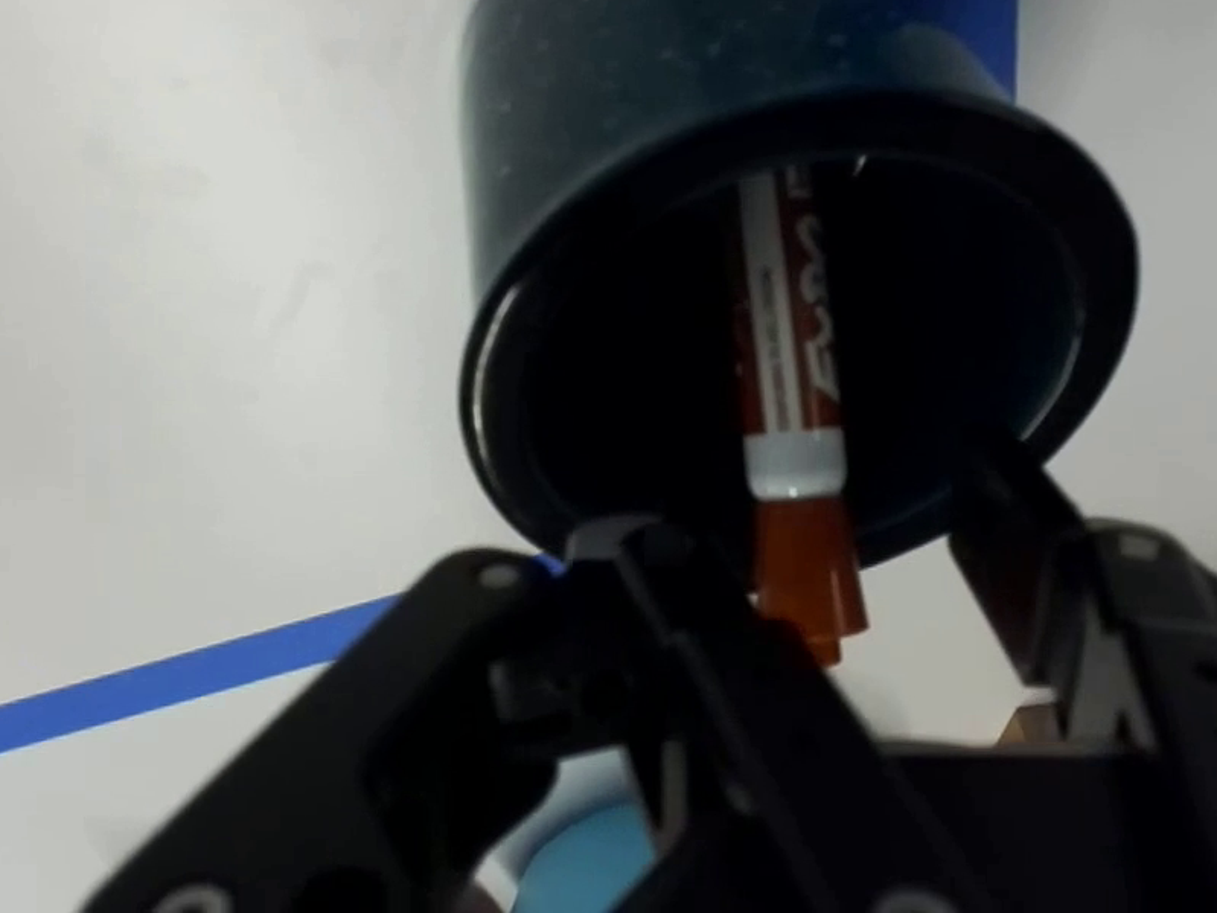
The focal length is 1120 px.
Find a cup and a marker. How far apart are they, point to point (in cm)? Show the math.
Cup: pixel (696, 12), depth ≈ 16.0 cm
Marker: pixel (791, 348), depth ≈ 18.5 cm
Difference across the image ≈ 5.1 cm
Depth difference = 18.5 - 16.0 = 2.5 cm
Straight-line distance = √(difference across the image² + depth difference²) = √(5.1² + 2.5²) = 5.7 cm
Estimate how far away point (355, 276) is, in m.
0.26
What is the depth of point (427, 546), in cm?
32.9
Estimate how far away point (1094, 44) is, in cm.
24.6
